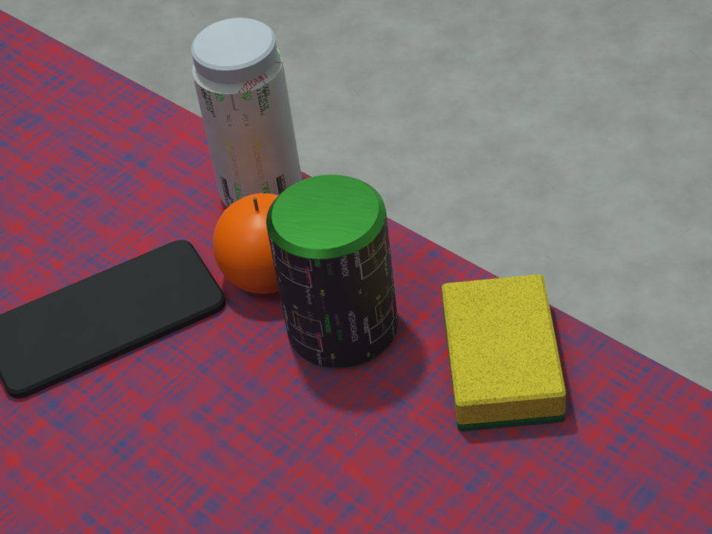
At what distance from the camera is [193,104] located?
2.14 m

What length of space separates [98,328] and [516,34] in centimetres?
137.5

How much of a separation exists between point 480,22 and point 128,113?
3.923 feet

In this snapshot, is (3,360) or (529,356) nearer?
(529,356)

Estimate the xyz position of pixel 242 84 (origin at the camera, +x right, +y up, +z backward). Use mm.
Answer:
(-75, 121, -931)

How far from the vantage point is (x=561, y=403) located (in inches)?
33.47

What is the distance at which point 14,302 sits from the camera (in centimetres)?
98.2

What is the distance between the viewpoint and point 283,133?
3.196 feet

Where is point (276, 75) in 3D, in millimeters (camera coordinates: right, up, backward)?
(-54, 129, -940)

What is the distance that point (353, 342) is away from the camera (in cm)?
88.9

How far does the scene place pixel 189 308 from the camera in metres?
0.95

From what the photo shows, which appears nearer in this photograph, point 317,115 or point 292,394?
point 292,394

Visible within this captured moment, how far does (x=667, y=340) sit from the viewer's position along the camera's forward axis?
1730 millimetres

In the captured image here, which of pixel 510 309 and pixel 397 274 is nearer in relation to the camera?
pixel 510 309

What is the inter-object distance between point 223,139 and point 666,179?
1.10 m

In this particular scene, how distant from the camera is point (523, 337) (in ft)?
2.88

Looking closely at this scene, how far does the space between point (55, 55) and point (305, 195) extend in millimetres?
407
